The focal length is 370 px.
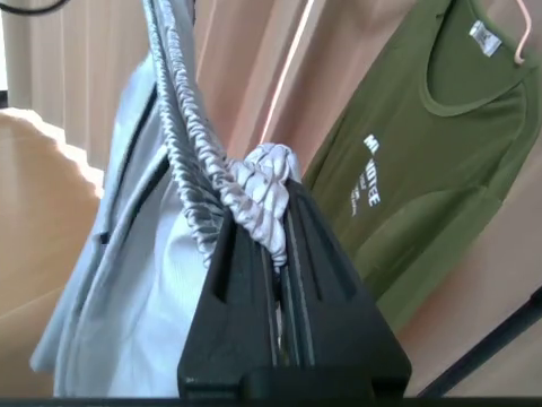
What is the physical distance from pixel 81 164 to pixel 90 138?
169 mm

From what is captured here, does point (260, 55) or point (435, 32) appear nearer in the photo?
point (435, 32)

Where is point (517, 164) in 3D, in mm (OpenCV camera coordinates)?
(197, -31, 307)

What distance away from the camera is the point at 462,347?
31.88 inches

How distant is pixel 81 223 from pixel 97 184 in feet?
0.63

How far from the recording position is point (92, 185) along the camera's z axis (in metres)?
1.33

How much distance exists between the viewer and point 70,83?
113.3 cm

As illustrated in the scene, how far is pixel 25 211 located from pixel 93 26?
65.0cm

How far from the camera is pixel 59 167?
1.36 meters

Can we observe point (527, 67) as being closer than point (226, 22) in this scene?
Yes

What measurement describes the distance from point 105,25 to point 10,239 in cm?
70.9

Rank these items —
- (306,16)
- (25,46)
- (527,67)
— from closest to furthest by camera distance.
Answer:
(527,67) < (306,16) < (25,46)

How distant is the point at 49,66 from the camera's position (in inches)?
45.15

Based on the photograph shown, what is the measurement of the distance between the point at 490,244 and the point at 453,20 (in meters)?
0.41

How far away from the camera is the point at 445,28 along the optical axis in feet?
1.56

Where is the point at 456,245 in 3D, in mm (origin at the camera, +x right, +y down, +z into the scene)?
(177, 41, 364)

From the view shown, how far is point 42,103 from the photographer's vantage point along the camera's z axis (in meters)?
1.27

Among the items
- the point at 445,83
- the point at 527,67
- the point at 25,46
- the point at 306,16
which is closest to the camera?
the point at 527,67

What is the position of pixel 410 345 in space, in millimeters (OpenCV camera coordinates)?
(322, 329, 871)

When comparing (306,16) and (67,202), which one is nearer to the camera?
(306,16)

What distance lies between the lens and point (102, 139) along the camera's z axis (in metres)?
1.19

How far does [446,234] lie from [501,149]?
3.57 inches

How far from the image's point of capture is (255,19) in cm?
71.2
